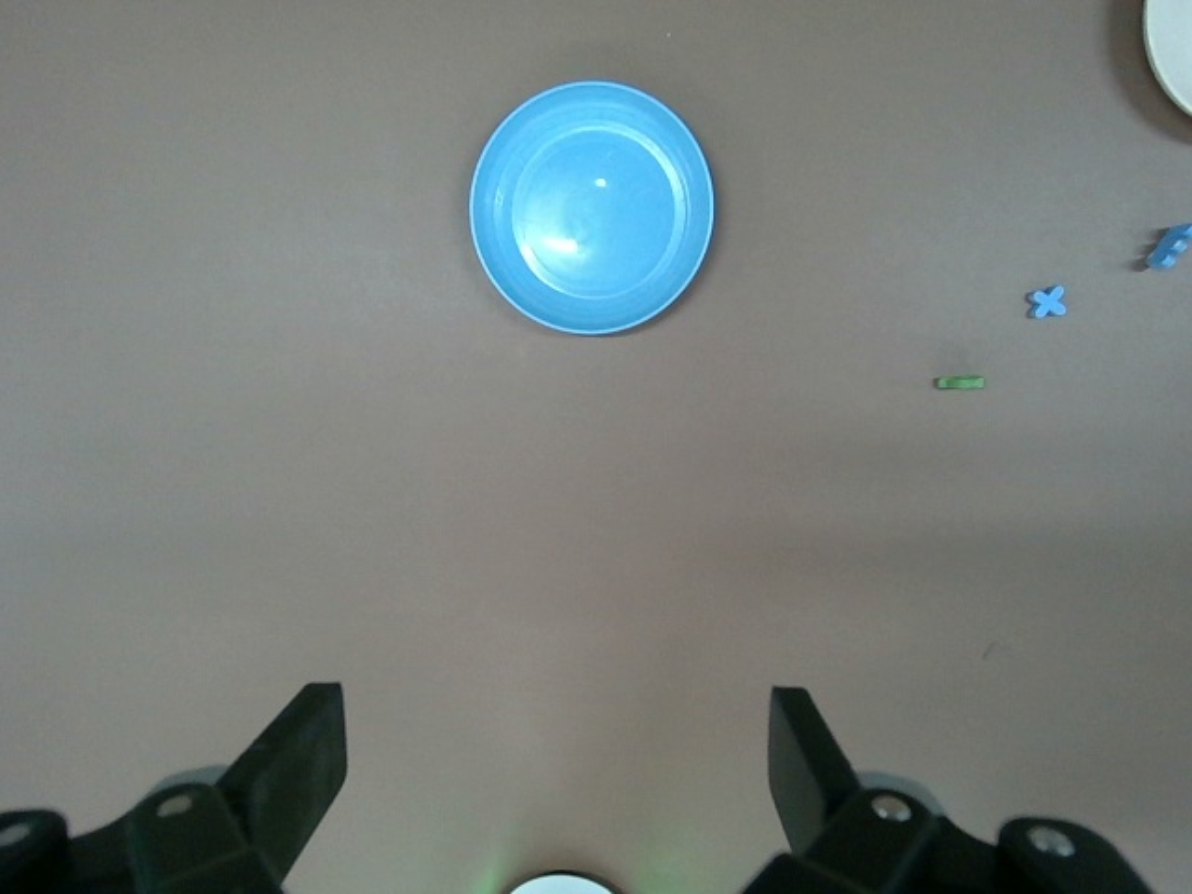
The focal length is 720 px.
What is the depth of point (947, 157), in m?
0.59
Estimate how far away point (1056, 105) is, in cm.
57.6
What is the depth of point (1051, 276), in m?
0.60
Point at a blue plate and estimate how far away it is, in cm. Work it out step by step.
Position in the image: (593, 181)
Edge pixels: (591, 82), (591, 334)
Apparent span = 334 - 82 = 252 px
Actual span ~ 20.0 cm
Depth = focal length * actual span / apparent span = 720 * 20.0 / 252 = 57.1 cm
